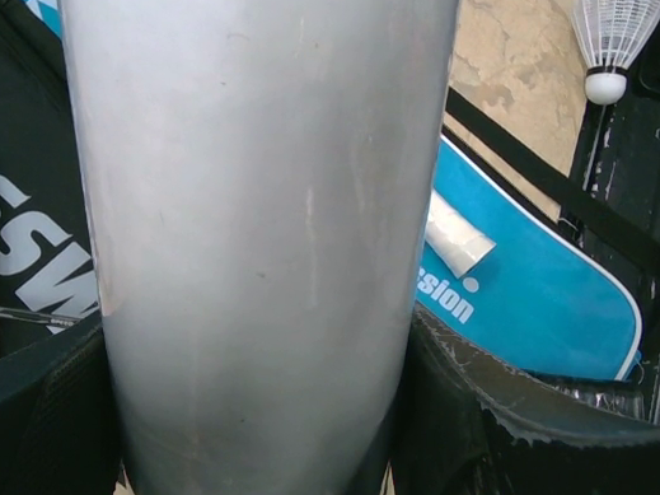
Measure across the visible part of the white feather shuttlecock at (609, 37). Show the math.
True size ≈ 5.2 cm
Endpoints: (573, 19), (639, 52)
Size in pixels = sqrt((639 - 573)^2 + (52 - 19)^2) = 74 px
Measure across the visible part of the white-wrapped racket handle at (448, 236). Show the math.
True size ≈ 2.6 cm
Endpoints: (436, 251), (464, 218)
Size in pixels = sqrt((464 - 436)^2 + (251 - 218)^2) = 43 px
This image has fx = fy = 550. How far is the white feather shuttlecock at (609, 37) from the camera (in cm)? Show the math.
Depth = focal length * true size / size in pixels = 550 * 5.2 / 74 = 38.6 cm
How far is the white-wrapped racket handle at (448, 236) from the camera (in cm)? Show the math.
Depth = focal length * true size / size in pixels = 550 * 2.6 / 43 = 33.3 cm
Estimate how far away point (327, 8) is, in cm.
6.1
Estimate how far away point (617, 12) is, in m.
0.38
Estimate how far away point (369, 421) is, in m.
0.10
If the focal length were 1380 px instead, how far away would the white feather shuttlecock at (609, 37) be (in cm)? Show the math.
Depth = focal length * true size / size in pixels = 1380 * 5.2 / 74 = 97.0 cm
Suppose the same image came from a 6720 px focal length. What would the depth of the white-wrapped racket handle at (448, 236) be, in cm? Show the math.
Depth = focal length * true size / size in pixels = 6720 * 2.6 / 43 = 406.3 cm
